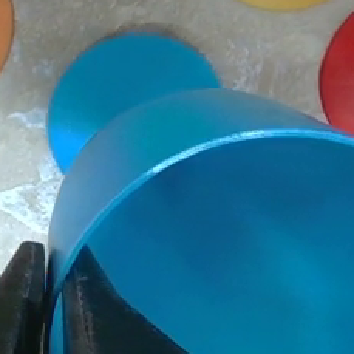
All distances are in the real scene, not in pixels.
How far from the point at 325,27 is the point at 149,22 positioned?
0.073 m

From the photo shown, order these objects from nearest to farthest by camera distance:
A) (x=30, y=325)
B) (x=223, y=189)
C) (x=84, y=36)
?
(x=30, y=325)
(x=223, y=189)
(x=84, y=36)

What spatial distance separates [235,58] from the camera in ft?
0.945

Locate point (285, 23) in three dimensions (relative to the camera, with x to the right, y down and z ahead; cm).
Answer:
(4.3, -6.3, 28.8)

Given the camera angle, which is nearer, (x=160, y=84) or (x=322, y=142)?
(x=322, y=142)

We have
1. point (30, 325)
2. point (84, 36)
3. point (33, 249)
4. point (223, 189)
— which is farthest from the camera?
point (84, 36)

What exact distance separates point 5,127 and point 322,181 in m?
0.160

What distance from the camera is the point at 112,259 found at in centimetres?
17.3

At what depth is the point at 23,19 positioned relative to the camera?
270mm

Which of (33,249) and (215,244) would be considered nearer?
(33,249)

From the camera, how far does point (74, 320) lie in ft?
0.323

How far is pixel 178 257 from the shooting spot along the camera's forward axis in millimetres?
182

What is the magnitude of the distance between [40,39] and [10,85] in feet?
0.076

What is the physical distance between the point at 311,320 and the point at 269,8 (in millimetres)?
157

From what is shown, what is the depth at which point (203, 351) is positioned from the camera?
0.554ft

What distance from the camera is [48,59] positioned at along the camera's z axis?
0.275 m

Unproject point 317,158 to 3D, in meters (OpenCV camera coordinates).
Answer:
(0.030, -0.004, 0.158)

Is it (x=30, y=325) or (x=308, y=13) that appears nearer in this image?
(x=30, y=325)

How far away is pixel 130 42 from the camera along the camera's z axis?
10.70 inches

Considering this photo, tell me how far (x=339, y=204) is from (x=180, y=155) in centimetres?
5.9

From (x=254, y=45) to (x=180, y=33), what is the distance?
3.1 centimetres

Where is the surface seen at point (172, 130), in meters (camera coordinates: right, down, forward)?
(-0.001, -0.008, 0.124)

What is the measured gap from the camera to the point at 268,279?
6.94 inches
